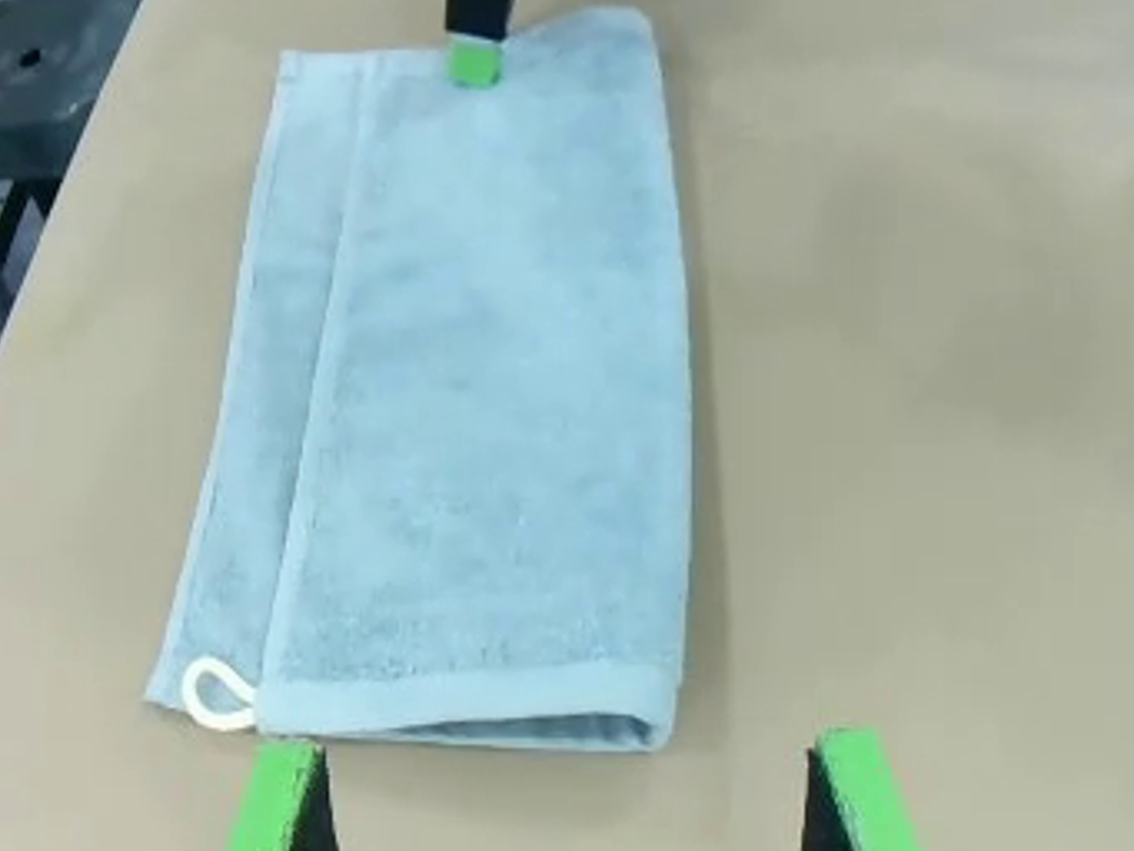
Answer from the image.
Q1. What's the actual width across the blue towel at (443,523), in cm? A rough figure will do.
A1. I'd say 18 cm.

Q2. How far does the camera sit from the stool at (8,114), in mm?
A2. The depth is 1273 mm.

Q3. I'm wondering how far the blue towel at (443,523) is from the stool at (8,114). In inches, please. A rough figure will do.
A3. I'd say 44 in.

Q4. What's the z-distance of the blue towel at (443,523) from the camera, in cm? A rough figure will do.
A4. Somewhere near 44 cm.

